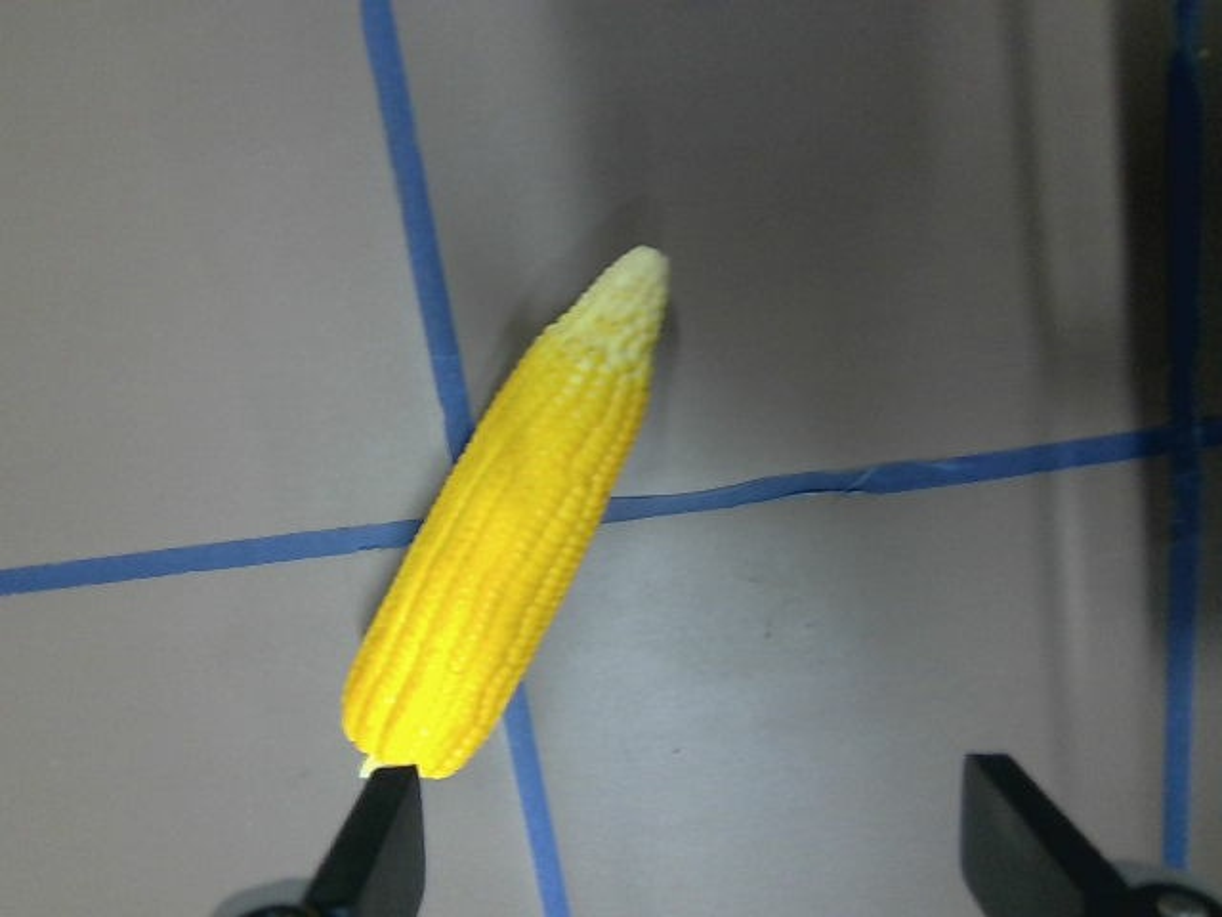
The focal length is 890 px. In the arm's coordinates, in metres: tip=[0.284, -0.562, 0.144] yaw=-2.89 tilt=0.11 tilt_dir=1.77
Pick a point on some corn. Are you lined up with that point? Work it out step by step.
Corn: at (472, 600)
Going straight down, the gripper lands at: (656, 524)
Error right in the picture: about -0.058 m
Error up in the picture: about -0.008 m
Picture right, in the arm's axes = (cos(yaw), sin(yaw)) = (cos(-2.89), sin(-2.89)) = (-0.969, -0.249)
Picture up, in the arm's axes = (-sin(yaw), cos(yaw)) = (0.249, -0.969)
Move = error right * picture right + error up * picture up = -0.058 * (-0.969, -0.249) + (-0.008) * (0.249, -0.969) = (0.054, 0.022) m
Goal = tip + move = (0.284, -0.562) + (0.054, 0.022) = (0.338, -0.540) m
Distance to move = sqrt(0.054^2 + 0.022^2) = 0.058 m
Lined up (within 0.02 m)? 0.058 >= 0.02, so no
